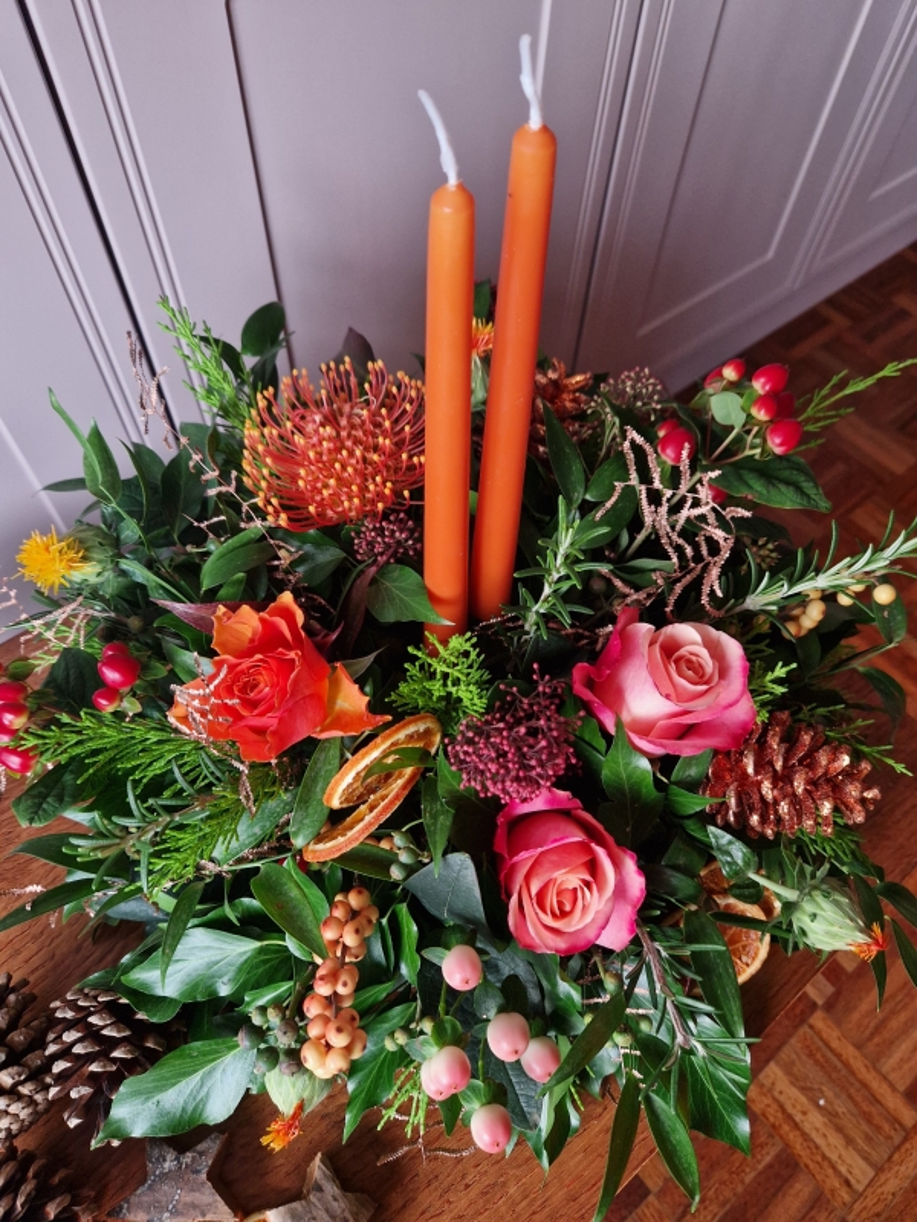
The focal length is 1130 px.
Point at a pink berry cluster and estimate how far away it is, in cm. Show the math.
Location: (500, 1045)
Edges: (473, 947), (499, 1152)
Span in the image = sqrt((499 - 473)^2 + (1152 - 947)^2) = 207 px
Actual span ≈ 8.0 cm
Depth = focal length * actual span / span in the image = 1130 * 8.0 / 207 = 43.7 cm
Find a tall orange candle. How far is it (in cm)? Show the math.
Location: (512, 358)
Edges: (489, 614), (526, 37)
Span in the image = sqrt((526 - 489)^2 + (614 - 37)^2) = 578 px
Actual span ≈ 19.3 cm
Depth = focal length * actual span / span in the image = 1130 * 19.3 / 578 = 37.7 cm
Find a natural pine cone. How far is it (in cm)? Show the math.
Location: (789, 781)
Edges: (705, 781), (879, 792)
Span in the image = sqrt((879 - 705)^2 + (792 - 781)^2) = 174 px
Actual span ≈ 7.4 cm
Depth = focal length * actual span / span in the image = 1130 * 7.4 / 174 = 48.1 cm
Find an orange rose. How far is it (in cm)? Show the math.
Location: (271, 686)
Edges: (187, 683), (387, 718)
Span in the image = sqrt((387 - 187)^2 + (718 - 683)^2) = 203 px
Actual span ≈ 7.5 cm
Depth = focal length * actual span / span in the image = 1130 * 7.5 / 203 = 41.7 cm
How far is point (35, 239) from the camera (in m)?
0.61
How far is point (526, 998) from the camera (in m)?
0.48
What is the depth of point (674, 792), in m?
0.49
